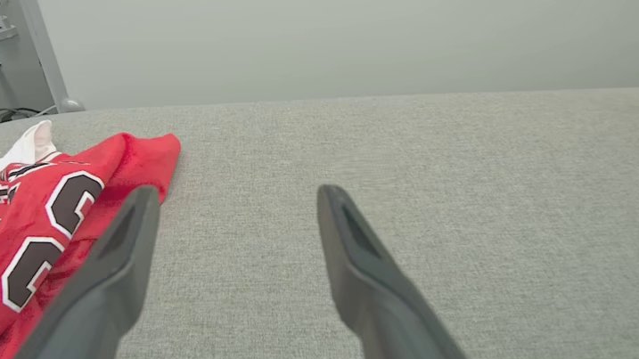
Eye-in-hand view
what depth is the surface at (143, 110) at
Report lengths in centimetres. about 43.7cm
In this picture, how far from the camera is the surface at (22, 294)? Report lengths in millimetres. about 196mm
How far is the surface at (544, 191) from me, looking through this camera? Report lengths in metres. about 0.346m
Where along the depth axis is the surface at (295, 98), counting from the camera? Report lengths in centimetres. about 71.7cm
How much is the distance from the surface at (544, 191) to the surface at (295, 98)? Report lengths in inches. about 17.4in
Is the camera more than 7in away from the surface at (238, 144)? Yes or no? yes
